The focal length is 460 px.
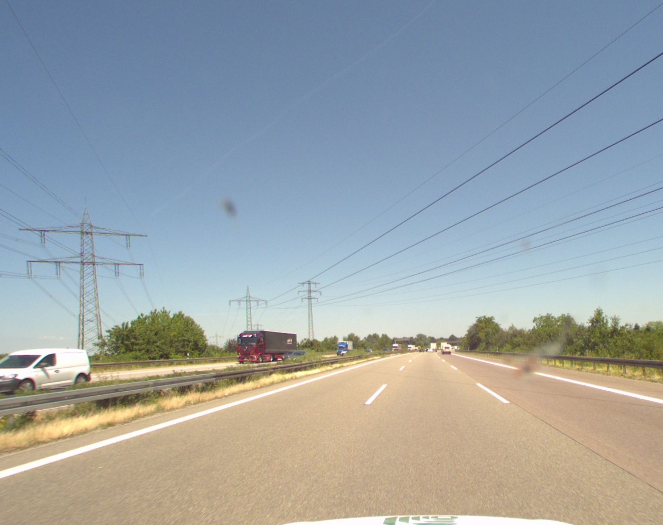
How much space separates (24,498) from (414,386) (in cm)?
1352

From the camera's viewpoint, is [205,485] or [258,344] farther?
[258,344]

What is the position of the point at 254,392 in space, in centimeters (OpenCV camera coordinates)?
(-273, 469, 1691)

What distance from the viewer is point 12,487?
5.73m

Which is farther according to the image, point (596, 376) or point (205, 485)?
point (596, 376)

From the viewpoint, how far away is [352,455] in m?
6.16

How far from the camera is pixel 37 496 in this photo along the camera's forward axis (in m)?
5.18

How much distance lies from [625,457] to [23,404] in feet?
35.2

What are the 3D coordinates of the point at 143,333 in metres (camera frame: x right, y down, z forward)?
(-19.93, 7.98, 53.86)

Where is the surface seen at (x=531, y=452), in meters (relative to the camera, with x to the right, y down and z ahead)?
(2.78, 2.59, 5.74)

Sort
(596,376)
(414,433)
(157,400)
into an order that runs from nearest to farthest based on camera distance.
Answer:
(414,433) → (157,400) → (596,376)

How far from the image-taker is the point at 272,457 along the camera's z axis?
6295 mm

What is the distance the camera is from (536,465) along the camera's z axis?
5051mm

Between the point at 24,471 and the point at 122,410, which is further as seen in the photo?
the point at 122,410

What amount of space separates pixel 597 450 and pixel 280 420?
6.38 metres

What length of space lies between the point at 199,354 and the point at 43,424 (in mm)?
55242

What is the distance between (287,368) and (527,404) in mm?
17652

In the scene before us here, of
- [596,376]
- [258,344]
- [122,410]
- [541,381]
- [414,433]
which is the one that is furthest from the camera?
[258,344]

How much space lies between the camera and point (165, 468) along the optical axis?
6.06m

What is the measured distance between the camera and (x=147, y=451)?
7366 mm

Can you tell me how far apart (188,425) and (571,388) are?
1188 cm

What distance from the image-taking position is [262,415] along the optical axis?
10653 millimetres

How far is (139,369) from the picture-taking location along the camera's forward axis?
4395 cm
